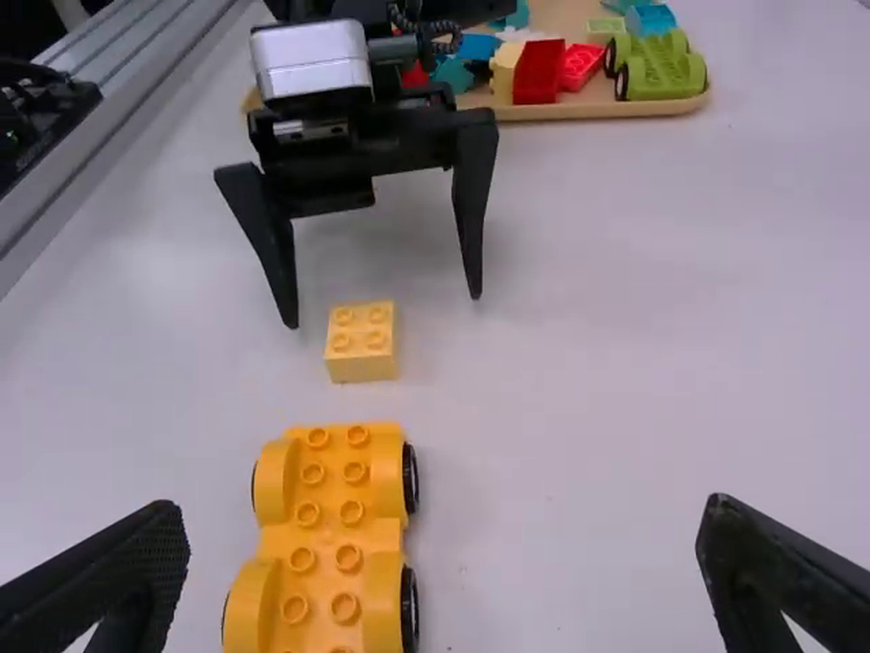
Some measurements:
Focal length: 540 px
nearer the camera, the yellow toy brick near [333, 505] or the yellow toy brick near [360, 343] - the yellow toy brick near [333, 505]
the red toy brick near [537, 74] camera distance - 40 centimetres
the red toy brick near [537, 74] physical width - 3 centimetres
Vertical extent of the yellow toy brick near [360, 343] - 2 centimetres
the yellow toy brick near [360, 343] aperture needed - 3 centimetres
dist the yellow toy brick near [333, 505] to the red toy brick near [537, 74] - 35 centimetres
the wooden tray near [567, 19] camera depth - 53 centimetres
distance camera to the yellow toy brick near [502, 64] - 41 centimetres
